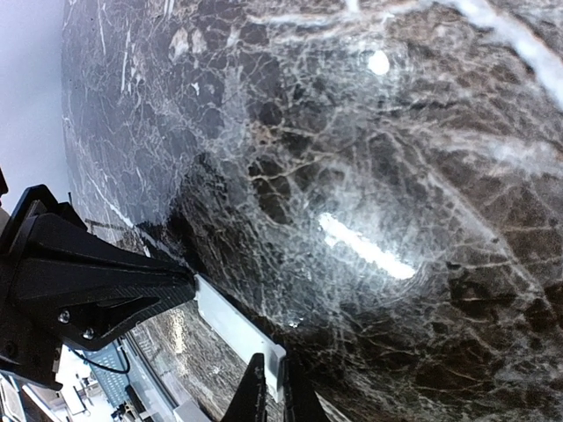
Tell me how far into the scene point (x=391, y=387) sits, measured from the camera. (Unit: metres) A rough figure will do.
0.07 m
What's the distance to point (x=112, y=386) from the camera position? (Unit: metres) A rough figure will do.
0.65 m
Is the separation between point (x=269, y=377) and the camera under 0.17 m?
Yes
